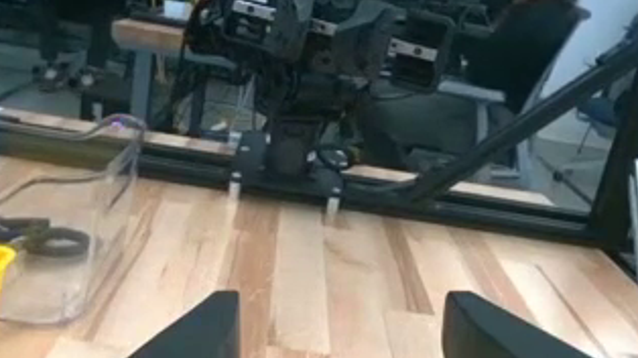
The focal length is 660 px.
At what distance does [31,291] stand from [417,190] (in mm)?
432

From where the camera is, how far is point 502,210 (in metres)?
0.774

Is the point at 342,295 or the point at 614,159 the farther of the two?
the point at 614,159

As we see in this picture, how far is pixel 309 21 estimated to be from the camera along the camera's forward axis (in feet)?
1.743

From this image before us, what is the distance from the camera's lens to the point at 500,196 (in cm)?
83.2

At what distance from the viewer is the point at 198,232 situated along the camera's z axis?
60.5 centimetres

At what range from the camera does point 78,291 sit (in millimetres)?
462

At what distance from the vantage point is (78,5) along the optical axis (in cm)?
372.2

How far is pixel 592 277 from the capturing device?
67.0 centimetres

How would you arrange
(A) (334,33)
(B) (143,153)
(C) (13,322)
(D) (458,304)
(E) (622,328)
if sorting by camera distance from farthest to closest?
(B) (143,153), (E) (622,328), (A) (334,33), (C) (13,322), (D) (458,304)

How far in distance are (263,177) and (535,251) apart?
30.5 centimetres

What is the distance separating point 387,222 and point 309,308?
23.5 cm

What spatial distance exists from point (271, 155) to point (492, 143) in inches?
9.34

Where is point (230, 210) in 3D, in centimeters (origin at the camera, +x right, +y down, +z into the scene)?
(-9.2, 3.3, 67.7)

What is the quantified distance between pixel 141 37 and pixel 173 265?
1.485 metres

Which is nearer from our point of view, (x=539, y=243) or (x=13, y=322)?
(x=13, y=322)

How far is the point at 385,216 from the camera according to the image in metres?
0.737

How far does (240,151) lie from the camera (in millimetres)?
752

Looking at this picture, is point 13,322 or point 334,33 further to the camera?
point 334,33

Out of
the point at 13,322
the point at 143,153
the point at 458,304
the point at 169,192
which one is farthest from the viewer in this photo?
the point at 143,153

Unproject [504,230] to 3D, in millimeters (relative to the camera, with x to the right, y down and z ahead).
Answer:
(208, 59, 749)

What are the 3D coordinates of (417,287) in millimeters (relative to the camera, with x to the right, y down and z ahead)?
(86, 95, 577)

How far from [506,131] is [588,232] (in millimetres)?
160
